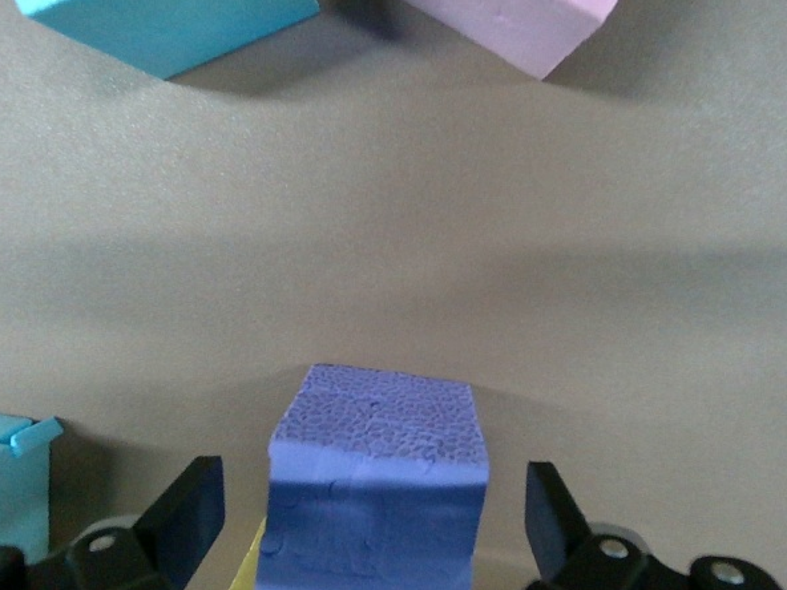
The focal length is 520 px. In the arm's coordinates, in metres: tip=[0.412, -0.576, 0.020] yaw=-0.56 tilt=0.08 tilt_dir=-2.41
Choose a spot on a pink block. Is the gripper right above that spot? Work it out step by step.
Pink block: pixel (529, 15)
Where the gripper would land: (375, 487)
Gap right in the picture ≈ 0.043 m
Gap up in the picture ≈ 0.135 m
Picture right, in the arm's axes = (cos(yaw), sin(yaw)) = (cos(-0.56), sin(-0.56)) = (0.847, -0.531)
Picture up, in the arm's axes = (-sin(yaw), cos(yaw)) = (0.531, 0.847)
Move = gap right × picture right + gap up × picture up = 0.043 × (0.847, -0.531) + 0.135 × (0.531, 0.847) = (0.108, 0.092) m
Target = tip + move = (0.412, -0.576) + (0.108, 0.092) = (0.520, -0.484) m
Distance to move = √(0.108² + 0.092²) = 0.142 m
Lined up (within 0.02 m)? 0.142 ≥ 0.02, so no
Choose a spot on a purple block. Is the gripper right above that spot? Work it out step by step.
Purple block: pixel (379, 452)
Where the gripper would land: (375, 487)
Gap right in the picture ≈ 0.004 m
Gap up in the picture ≈ 0.026 m
Picture right, in the arm's axes = (cos(yaw), sin(yaw)) = (cos(-0.56), sin(-0.56)) = (0.847, -0.531)
Picture up, in the arm's axes = (-sin(yaw), cos(yaw)) = (0.531, 0.847)
Move = gap right × picture right + gap up × picture up = 0.004 × (0.847, -0.531) + 0.026 × (0.531, 0.847) = (0.017, 0.020) m
Target = tip + move = (0.412, -0.576) + (0.017, 0.020) = (0.429, -0.556) m
Distance to move = √(0.017² + 0.020²) = 0.026 m
Lined up (within 0.02 m)? 0.026 ≥ 0.02, so no
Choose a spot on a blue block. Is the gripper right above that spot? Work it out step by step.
Blue block: pixel (166, 20)
Where the gripper would land: (375, 487)
Gap right in the picture ≈ -0.051 m
Gap up in the picture ≈ 0.138 m
Picture right, in the arm's axes = (cos(yaw), sin(yaw)) = (cos(-0.56), sin(-0.56)) = (0.847, -0.531)
Picture up, in the arm's axes = (-sin(yaw), cos(yaw)) = (0.531, 0.847)
Move = gap right × picture right + gap up × picture up = -0.051 × (0.847, -0.531) + 0.138 × (0.531, 0.847) = (0.030, 0.144) m
Target = tip + move = (0.412, -0.576) + (0.030, 0.144) = (0.442, -0.432) m
Distance to move = √(0.030² + 0.144²) = 0.147 m
Lined up (within 0.02 m)? 0.147 ≥ 0.02, so no
